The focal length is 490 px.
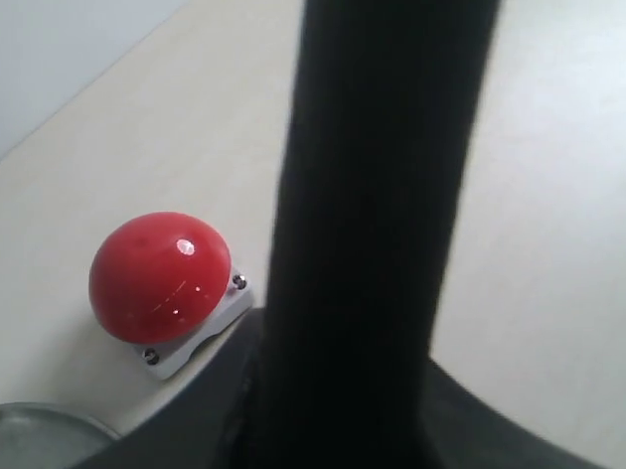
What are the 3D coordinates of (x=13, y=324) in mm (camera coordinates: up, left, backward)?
(-65, 219, -363)

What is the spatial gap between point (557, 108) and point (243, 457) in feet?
1.339

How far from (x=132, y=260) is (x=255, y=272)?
95mm

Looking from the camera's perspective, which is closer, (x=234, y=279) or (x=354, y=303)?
(x=354, y=303)

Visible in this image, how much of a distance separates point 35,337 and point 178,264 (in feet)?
0.474

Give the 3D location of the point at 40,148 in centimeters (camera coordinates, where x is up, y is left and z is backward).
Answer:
(7.9, 24.9, -44.7)

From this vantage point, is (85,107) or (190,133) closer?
(190,133)

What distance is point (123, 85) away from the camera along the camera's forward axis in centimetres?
47.4

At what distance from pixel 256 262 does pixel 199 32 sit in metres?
0.278

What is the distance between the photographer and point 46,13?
417 mm

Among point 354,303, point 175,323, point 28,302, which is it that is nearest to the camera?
point 354,303

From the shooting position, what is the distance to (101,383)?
0.334m

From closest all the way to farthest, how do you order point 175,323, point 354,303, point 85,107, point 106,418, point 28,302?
point 354,303, point 175,323, point 106,418, point 28,302, point 85,107

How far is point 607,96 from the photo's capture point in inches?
15.64

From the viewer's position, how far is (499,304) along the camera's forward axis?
1.070 feet

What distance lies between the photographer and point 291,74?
0.453 m

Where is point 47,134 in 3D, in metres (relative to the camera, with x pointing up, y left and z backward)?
(0.093, 0.247, -0.454)

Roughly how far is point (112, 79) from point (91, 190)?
13.3 cm

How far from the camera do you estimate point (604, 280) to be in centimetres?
32.6

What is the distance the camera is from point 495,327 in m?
0.320

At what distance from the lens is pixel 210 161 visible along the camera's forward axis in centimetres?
41.4

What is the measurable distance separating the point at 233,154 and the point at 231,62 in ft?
0.377

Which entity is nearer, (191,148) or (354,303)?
(354,303)
